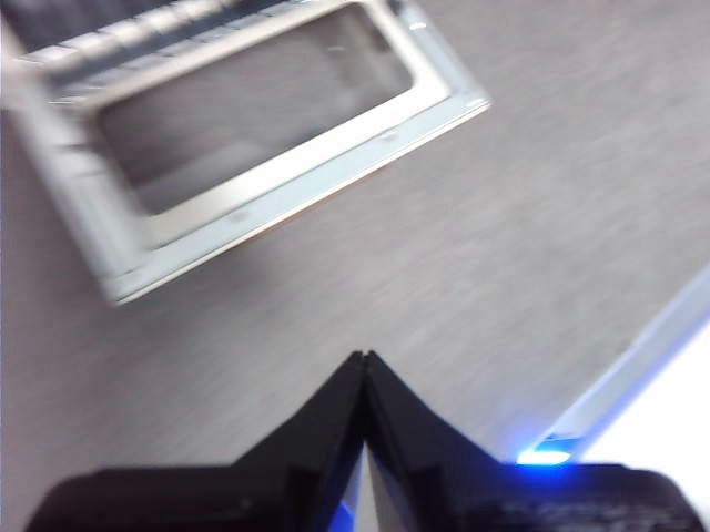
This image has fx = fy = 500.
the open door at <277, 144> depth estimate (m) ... 0.395
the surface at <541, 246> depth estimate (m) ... 0.419
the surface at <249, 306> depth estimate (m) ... 0.358
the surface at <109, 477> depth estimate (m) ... 0.057
